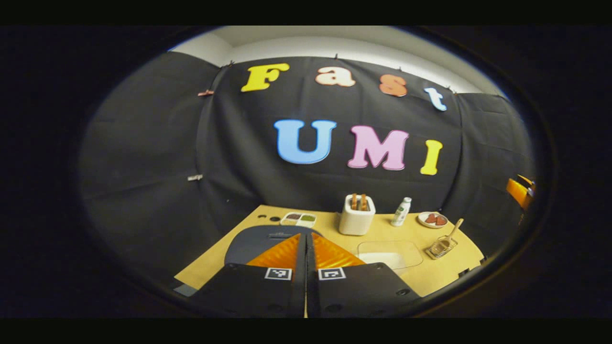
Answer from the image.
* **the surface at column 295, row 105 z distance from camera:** 75 cm
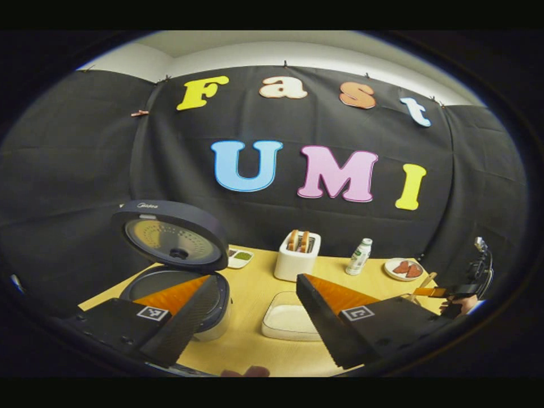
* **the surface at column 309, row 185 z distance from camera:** 78 cm
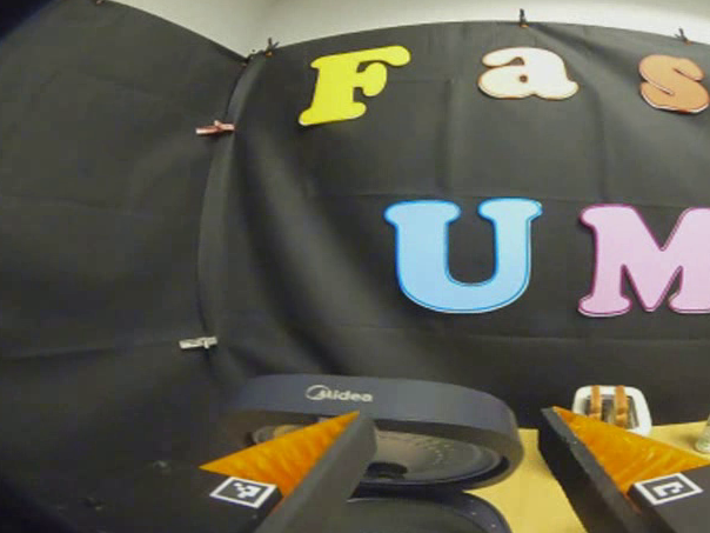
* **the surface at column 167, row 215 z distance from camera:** 87 cm
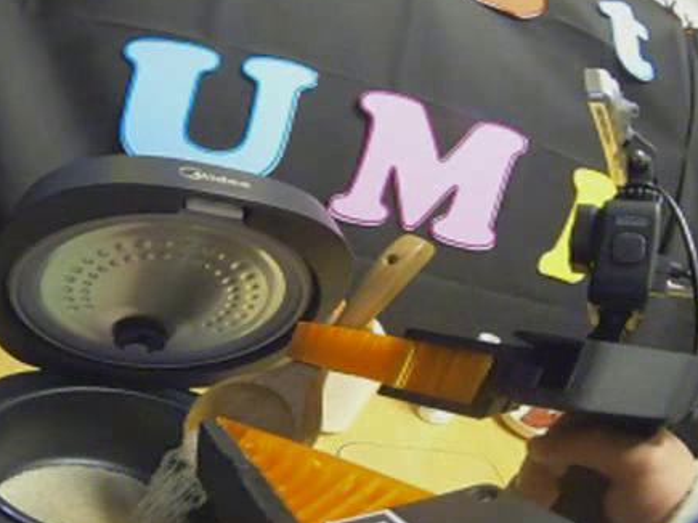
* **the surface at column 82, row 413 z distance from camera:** 37 cm
